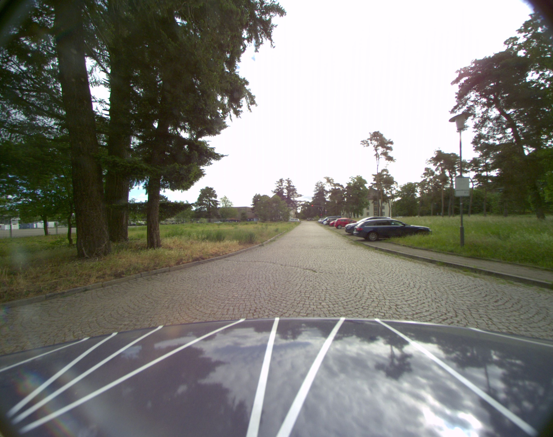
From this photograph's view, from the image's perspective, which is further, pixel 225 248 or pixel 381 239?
pixel 381 239

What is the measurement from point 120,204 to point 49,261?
11.0ft

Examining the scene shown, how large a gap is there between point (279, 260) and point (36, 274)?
23.0ft

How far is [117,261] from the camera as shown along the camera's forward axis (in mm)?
6495

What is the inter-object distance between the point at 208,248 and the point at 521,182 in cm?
3240

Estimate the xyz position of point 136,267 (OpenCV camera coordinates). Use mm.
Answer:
(-4533, 1495, 6238)

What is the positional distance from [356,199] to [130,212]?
68.2 metres

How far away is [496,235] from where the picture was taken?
296 inches

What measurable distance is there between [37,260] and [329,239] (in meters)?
15.1

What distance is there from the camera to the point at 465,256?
23.1ft

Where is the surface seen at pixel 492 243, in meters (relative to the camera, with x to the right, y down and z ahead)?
(7.92, 0.86, 7.15)

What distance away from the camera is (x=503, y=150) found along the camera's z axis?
21.4 m

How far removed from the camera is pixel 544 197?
2503 centimetres

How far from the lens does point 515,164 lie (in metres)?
20.6

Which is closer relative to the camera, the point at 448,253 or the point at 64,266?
the point at 64,266

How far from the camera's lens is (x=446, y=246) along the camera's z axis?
8324mm

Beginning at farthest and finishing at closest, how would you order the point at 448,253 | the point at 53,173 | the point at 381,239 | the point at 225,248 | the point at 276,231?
the point at 276,231, the point at 381,239, the point at 225,248, the point at 448,253, the point at 53,173

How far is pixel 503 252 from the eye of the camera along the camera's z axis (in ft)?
21.0

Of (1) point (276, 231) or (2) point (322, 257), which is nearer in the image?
(2) point (322, 257)

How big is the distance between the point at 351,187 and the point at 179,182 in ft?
221

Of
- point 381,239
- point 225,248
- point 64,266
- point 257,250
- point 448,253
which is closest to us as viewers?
point 64,266

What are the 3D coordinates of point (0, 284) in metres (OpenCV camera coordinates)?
(-6.43, 1.49, 4.51)

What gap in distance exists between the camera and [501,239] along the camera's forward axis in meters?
7.56
